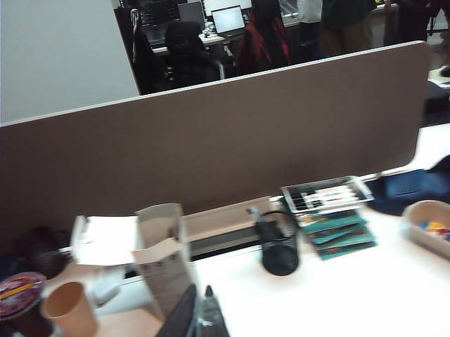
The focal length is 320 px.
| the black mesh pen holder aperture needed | 0.07 m |
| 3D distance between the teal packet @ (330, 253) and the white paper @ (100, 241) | 0.46 m |
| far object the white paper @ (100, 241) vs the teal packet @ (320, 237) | the teal packet |
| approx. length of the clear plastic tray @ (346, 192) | 0.18 m |
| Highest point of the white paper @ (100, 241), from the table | 0.20 m |
